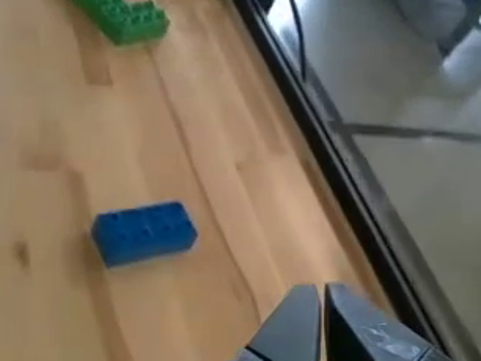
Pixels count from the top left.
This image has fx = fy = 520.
<question>What's the real length of the blue block @ x=137, y=234, longest dimension?</question>
<answer>0.066 m.</answer>
<question>From this photo, how wide is the blue block @ x=137, y=234?</question>
<answer>0.035 m.</answer>
<question>What depth would a depth sensor at the camera report for the blue block @ x=137, y=234?</question>
<answer>0.340 m.</answer>
